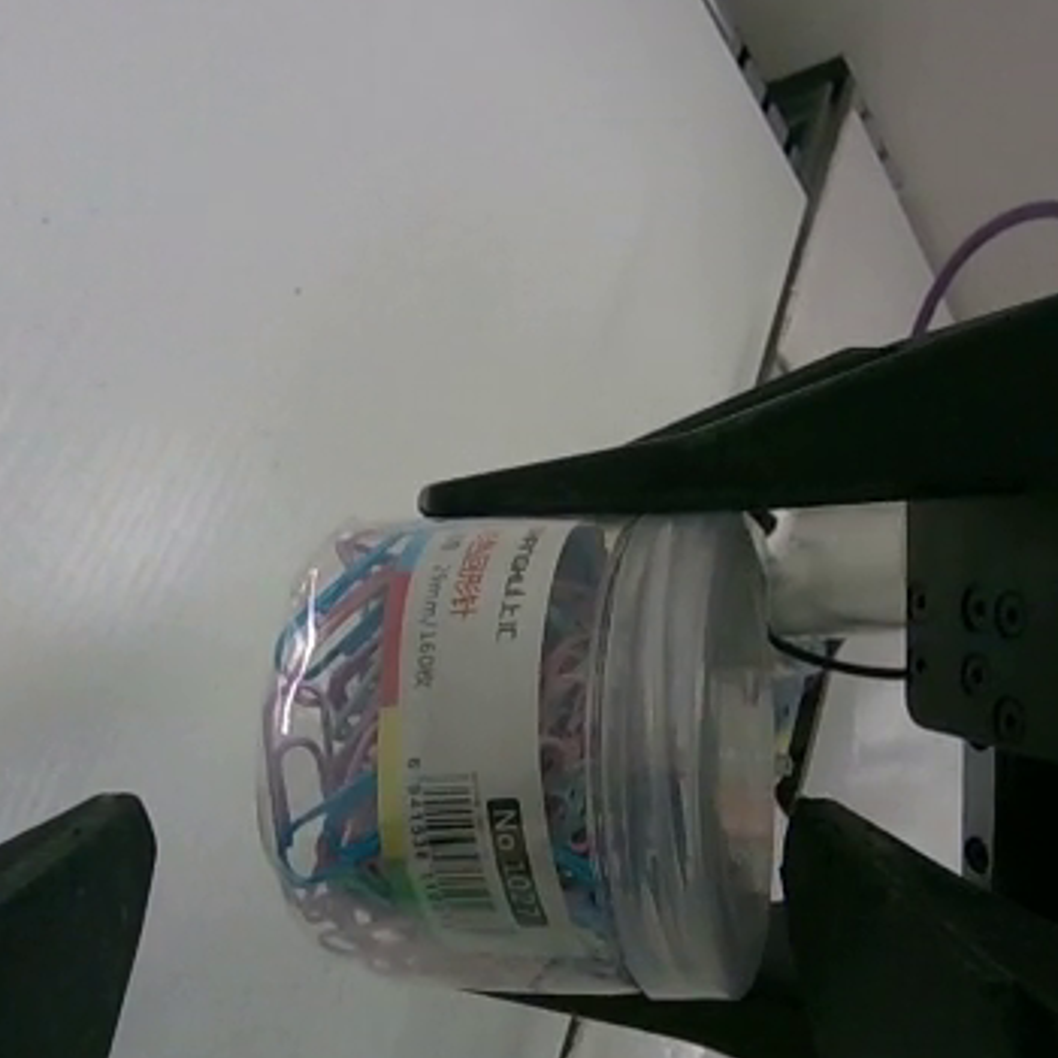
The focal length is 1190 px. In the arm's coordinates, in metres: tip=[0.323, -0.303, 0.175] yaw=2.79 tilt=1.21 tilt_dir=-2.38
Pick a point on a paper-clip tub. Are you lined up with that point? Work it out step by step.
Paper-clip tub: at (485, 751)
Where the gripper would land if it went straight down: (457, 811)
Offset right in the image ≈ -0.019 m, ignoring height (the point only appears right of the landing spot because of the viewpoint)
Offset up in the image ≈ 0.007 m
Image right, in the arm's axes = (cos(yaw), sin(yaw)) = (cos(2.79), sin(2.79)) = (-0.939, 0.344)
Image up, in the arm's axes = (-sin(yaw), cos(yaw)) = (-0.344, -0.939)
Move = offset right × image right + offset up × image up = -0.019 × (-0.939, 0.344) + 0.007 × (-0.344, -0.939) = (0.015, -0.013) m
New position = tip + move = (0.323, -0.303) + (0.015, -0.013) = (0.338, -0.316) m
Length of the move = √(0.015² + (-0.013)²) = 0.01985 m
Lined up (within 0.02 m)? 0.01985 < 0.02, so yes
